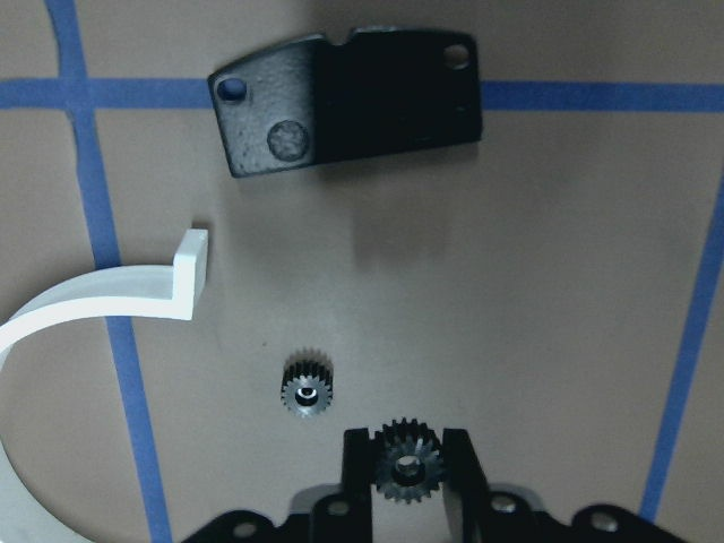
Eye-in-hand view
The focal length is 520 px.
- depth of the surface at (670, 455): 254 mm
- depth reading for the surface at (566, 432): 245 mm
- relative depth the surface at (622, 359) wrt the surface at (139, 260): 31 mm
